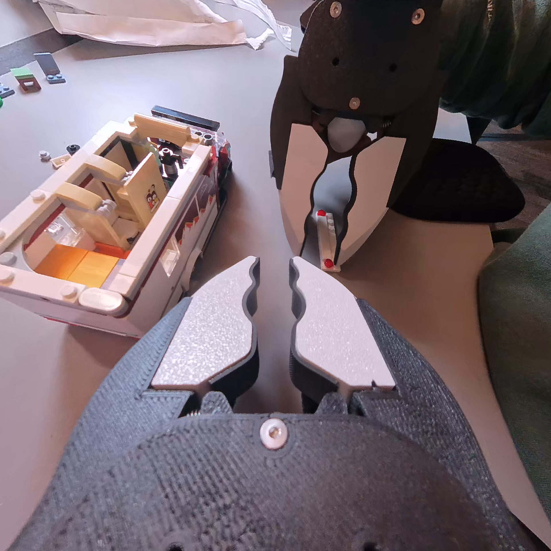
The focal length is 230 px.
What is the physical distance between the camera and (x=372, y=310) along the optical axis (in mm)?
90

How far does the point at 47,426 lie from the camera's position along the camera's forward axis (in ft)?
0.397

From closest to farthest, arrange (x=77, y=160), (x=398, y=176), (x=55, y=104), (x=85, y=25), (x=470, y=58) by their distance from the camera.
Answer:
(x=77, y=160)
(x=398, y=176)
(x=470, y=58)
(x=55, y=104)
(x=85, y=25)

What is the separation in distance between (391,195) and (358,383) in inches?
5.20

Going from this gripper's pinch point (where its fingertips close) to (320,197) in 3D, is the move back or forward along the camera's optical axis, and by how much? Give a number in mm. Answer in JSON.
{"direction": "forward", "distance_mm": 94}

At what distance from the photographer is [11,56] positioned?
27.3cm

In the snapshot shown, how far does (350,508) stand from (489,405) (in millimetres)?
190

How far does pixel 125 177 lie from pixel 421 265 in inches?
9.45

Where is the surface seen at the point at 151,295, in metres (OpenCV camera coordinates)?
(-0.062, 0.010, 0.116)

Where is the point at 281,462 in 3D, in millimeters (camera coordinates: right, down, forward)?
(1, 37, 46)

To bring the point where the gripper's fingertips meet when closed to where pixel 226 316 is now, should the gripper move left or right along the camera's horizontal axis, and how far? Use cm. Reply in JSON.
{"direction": "left", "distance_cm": 1.8}

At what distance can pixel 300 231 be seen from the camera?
0.567 feet

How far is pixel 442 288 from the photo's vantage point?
0.205 meters

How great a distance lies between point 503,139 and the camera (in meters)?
1.887

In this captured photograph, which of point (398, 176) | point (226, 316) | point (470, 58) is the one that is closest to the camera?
point (226, 316)

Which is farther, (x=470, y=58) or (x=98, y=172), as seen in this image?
(x=470, y=58)

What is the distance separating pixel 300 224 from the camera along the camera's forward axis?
0.559 ft

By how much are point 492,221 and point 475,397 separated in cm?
20.1

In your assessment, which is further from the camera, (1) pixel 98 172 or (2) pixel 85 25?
(2) pixel 85 25

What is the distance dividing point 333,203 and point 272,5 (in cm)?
76.4

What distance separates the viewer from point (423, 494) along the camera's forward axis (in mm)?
42

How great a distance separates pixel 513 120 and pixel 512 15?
0.355 ft

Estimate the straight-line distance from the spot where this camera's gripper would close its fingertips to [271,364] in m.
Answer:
0.069

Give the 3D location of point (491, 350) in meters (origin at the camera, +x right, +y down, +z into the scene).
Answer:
(0.164, 0.057, 0.175)

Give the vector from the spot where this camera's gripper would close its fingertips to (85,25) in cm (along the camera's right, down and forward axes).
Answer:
(-23.5, -30.0, 14.2)

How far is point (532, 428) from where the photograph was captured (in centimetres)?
14.6

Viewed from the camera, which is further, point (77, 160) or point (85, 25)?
point (85, 25)
